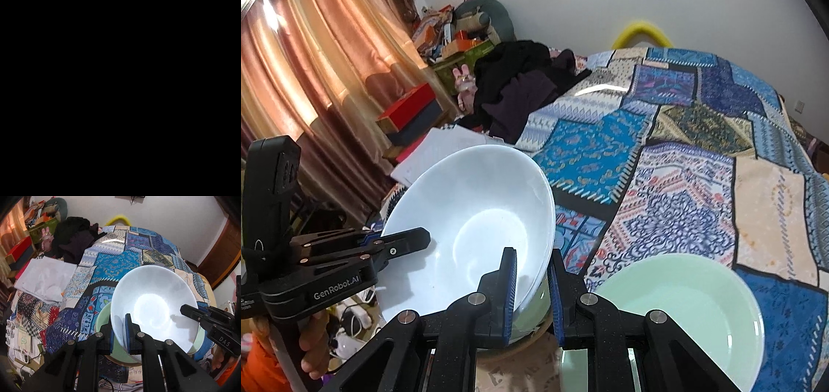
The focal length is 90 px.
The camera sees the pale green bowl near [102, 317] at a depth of 17.7 cm.
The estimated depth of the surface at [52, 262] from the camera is 44.3 cm.
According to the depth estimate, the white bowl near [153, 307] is 15.4 cm from the camera.
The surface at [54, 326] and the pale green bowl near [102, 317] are 18.4 cm apart.
